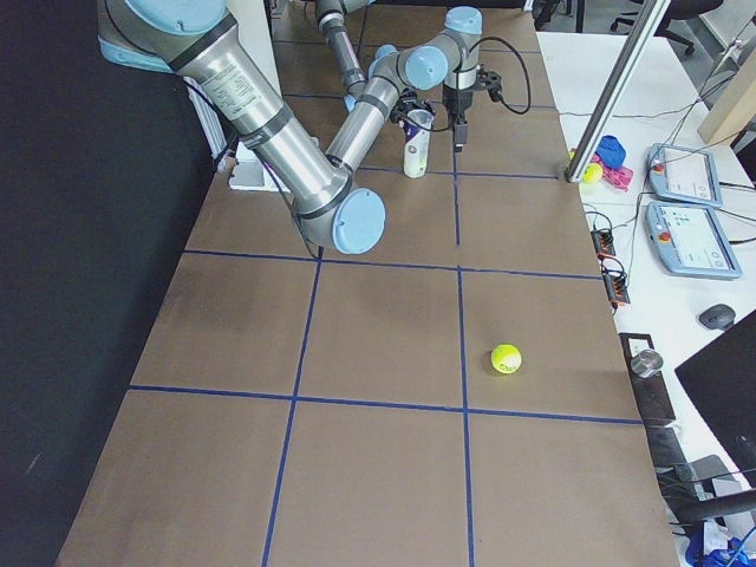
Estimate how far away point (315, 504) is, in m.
0.894
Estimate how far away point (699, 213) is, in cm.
147.5
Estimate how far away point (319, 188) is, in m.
0.734
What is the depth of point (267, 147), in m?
0.683
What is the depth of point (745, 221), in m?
1.480
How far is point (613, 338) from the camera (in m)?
1.114
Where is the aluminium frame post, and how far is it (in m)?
(644, 26), 1.030 m
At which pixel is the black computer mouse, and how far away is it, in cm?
(717, 317), 123.2 cm
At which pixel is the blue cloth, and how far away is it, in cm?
(610, 149), 167.1 cm
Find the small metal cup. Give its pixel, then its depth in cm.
(645, 363), 107.9 cm
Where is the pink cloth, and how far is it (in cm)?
(621, 177), 157.3 cm
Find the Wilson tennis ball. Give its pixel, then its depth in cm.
(506, 358), 102.0 cm
